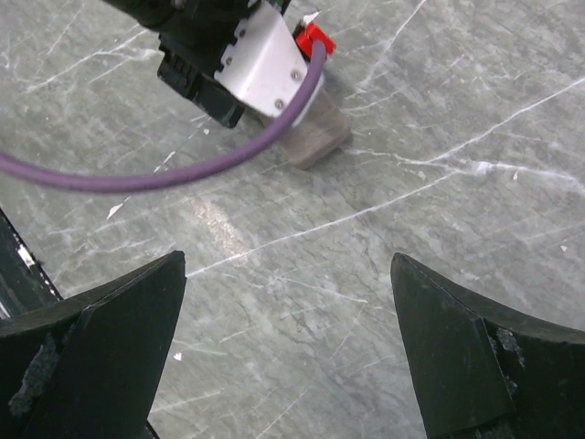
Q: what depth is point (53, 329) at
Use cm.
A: 7.3
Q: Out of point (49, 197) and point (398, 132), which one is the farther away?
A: point (49, 197)
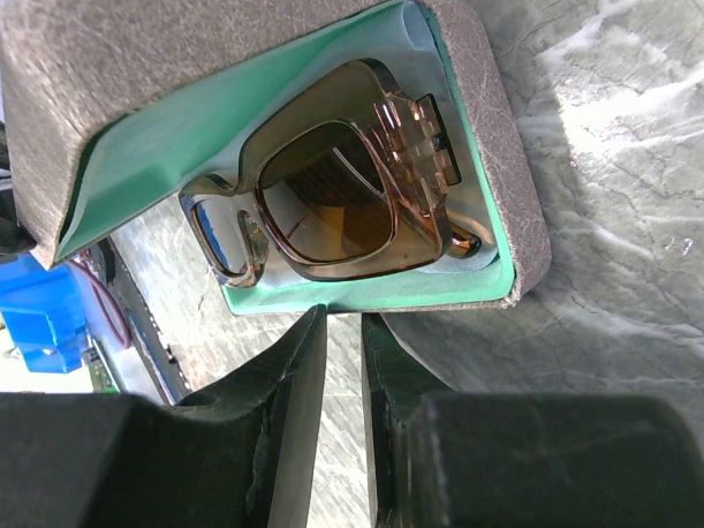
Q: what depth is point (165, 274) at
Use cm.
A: 34.8
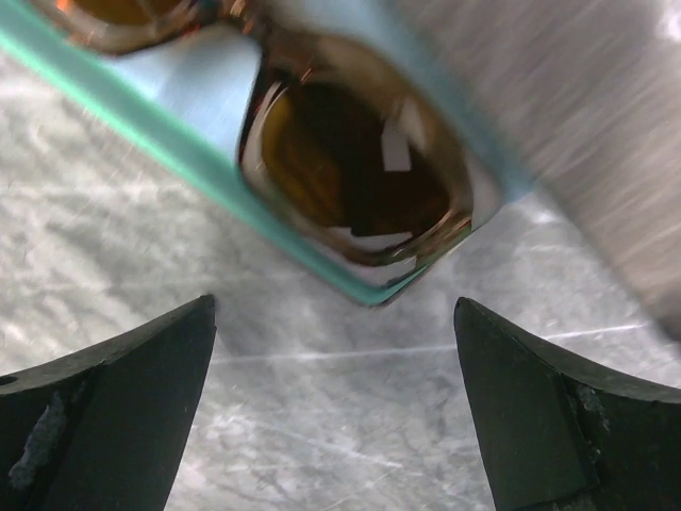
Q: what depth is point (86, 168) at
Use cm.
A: 12.1
